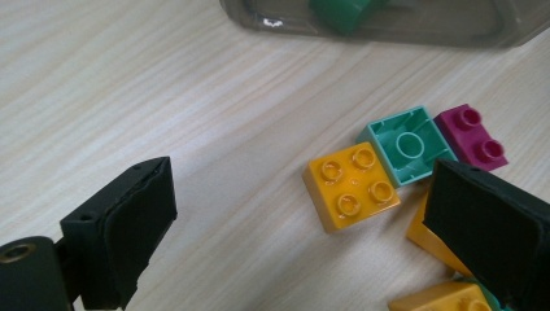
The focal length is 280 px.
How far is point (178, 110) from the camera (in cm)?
15.3
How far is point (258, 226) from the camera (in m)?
0.134
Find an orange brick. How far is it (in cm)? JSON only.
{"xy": [350, 185], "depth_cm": 12.3}
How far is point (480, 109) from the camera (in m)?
0.164
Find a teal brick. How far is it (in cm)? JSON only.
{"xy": [406, 144], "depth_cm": 13.3}
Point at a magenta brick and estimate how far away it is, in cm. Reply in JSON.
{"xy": [471, 135], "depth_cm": 12.5}
